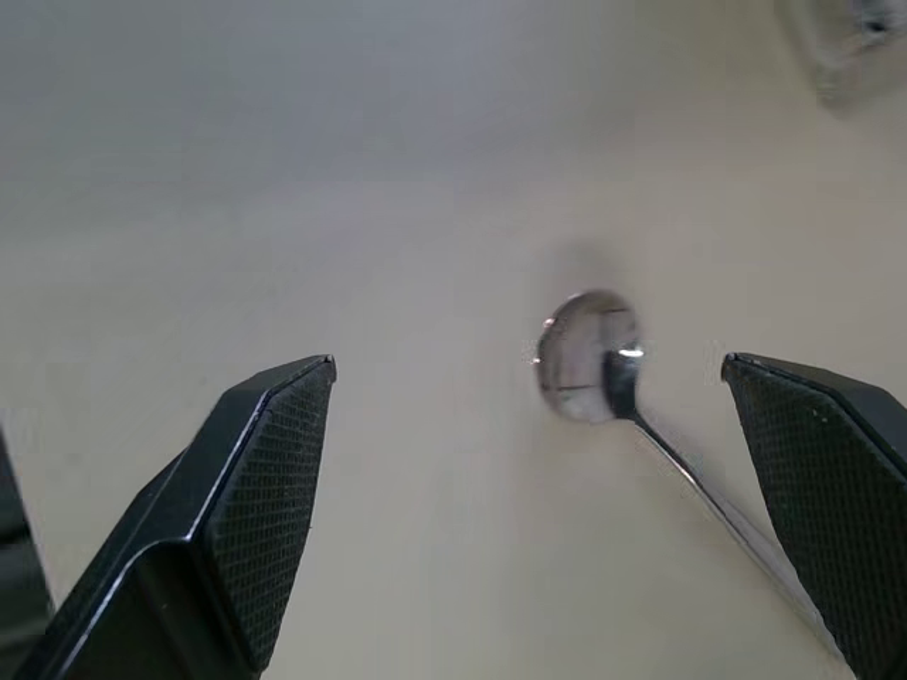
Work out how far the spoon bowl is from the camera's viewpoint. Answer in cm. Tell me briefly. Answer: Measured from the camera, the spoon bowl is 20.0cm away.
Grasp planning: width of the spoon bowl, in cm? Tell me briefly. Answer: The estimated width of the spoon bowl is 4.0cm.
